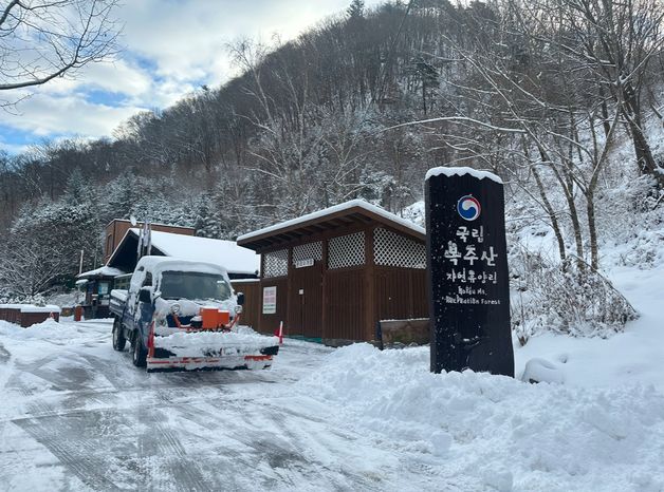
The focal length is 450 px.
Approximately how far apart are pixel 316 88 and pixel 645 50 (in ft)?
84.7

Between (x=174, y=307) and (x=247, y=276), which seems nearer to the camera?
(x=174, y=307)

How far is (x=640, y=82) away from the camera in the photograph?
29.6 feet

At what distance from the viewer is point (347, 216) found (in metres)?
13.2

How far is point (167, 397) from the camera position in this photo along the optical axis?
258 inches

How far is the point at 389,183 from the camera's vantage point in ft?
108

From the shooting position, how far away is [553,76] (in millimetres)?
9984

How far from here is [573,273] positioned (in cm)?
800

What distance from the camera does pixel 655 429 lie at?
3996 mm

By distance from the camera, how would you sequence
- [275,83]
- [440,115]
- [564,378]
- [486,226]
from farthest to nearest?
[275,83]
[440,115]
[486,226]
[564,378]

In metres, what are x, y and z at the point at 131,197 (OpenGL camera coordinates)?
(-24.57, 5.90, -55.09)

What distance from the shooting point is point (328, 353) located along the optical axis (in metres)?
12.2

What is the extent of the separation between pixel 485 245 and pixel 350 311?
22.7 ft

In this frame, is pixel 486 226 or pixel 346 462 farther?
pixel 486 226

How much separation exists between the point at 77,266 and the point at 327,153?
98.6 feet

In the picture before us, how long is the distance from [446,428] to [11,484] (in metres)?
3.89

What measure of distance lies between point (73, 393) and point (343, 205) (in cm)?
785

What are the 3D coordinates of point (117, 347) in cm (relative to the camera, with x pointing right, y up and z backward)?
(-557, -265, -1168)

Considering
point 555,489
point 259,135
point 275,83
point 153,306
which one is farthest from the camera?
point 259,135

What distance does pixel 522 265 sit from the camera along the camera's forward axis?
36.2 feet

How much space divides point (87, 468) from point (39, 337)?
13598 mm

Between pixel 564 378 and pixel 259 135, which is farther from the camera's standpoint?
pixel 259 135

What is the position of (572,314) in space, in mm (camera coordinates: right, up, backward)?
(3953, -1121, -7383)
